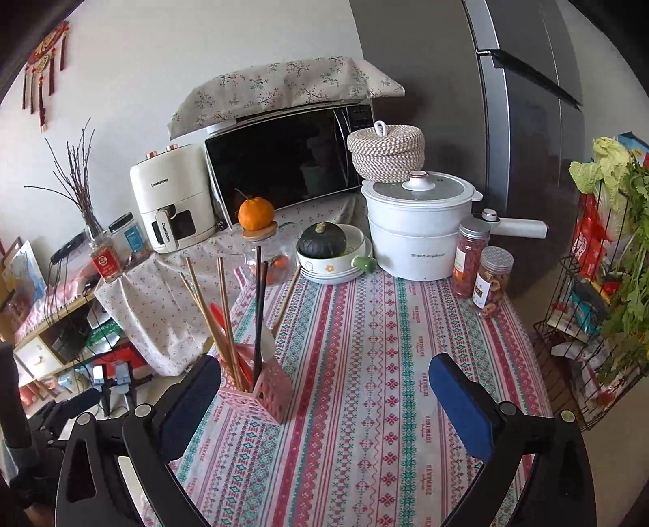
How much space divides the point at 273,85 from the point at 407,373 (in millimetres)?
638

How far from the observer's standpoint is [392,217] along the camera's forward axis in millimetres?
413

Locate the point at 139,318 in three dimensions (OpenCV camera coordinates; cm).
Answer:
(-58.7, 10.4, 62.1)

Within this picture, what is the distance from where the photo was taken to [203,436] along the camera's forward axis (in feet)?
0.97

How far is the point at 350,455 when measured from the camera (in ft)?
0.85

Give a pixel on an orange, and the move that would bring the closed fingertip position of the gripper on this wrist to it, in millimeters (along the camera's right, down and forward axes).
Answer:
(256, 215), offset (-147, -182, 366)

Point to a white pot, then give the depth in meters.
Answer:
(418, 227), 0.399 meters

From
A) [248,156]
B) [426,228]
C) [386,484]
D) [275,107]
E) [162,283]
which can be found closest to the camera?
[386,484]

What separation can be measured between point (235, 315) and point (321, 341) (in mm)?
208

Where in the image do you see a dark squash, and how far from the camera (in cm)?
[323,241], 49.6 cm

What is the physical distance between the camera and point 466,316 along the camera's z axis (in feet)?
1.30

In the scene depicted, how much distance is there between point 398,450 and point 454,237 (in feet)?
1.18

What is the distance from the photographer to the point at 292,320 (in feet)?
1.54

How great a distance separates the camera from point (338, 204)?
71.5 centimetres

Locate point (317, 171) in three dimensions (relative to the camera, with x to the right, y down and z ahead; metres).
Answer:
(-0.023, -0.302, 0.616)

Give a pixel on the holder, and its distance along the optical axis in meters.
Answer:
[260,389], 0.264 meters

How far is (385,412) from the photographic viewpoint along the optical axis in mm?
299

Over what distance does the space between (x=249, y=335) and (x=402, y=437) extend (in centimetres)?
32.3

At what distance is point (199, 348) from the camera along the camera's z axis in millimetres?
670

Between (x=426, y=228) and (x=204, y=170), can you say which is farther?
(x=204, y=170)

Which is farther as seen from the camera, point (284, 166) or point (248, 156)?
point (284, 166)
